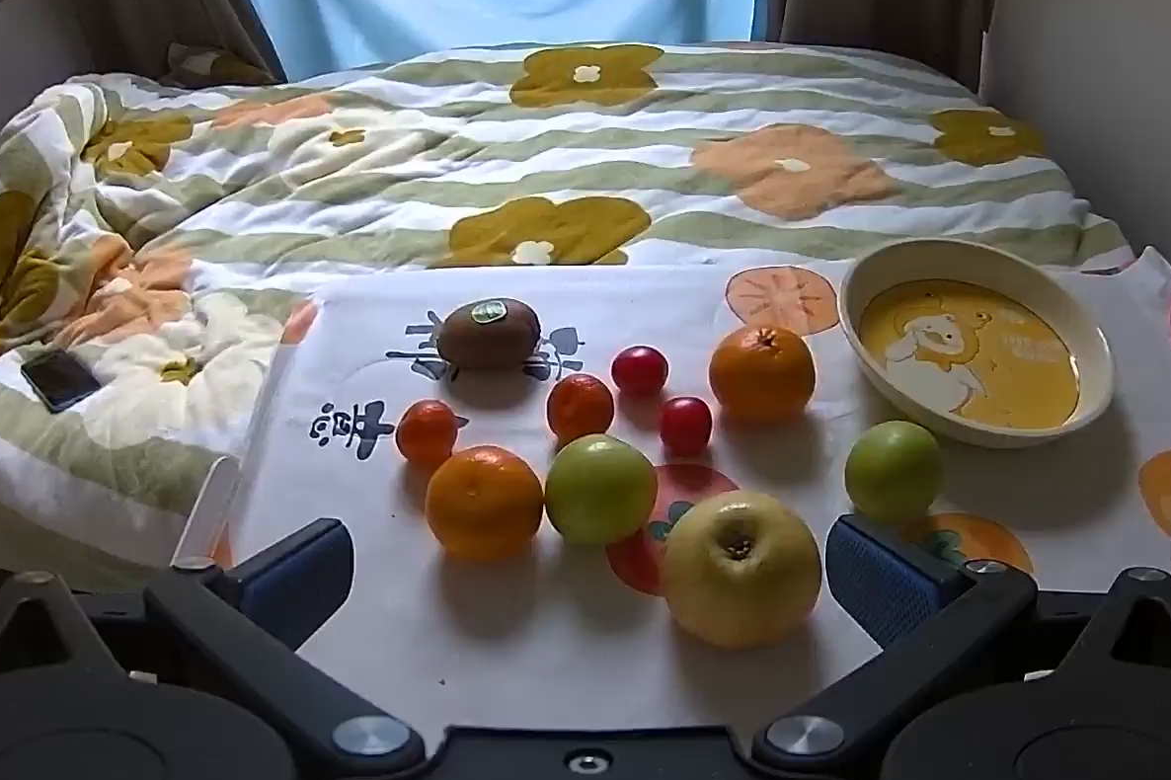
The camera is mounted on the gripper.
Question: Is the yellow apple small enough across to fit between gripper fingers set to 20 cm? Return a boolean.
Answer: True

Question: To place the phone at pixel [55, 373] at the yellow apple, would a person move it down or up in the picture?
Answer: Down.

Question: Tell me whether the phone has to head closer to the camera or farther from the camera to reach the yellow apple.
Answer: Closer.

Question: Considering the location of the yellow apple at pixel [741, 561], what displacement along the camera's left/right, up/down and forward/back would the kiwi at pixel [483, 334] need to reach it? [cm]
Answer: 12.9 cm to the right / 10.0 cm down / 15.6 cm back.

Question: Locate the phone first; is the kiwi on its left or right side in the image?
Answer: Right.

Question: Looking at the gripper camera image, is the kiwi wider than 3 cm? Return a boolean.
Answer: True

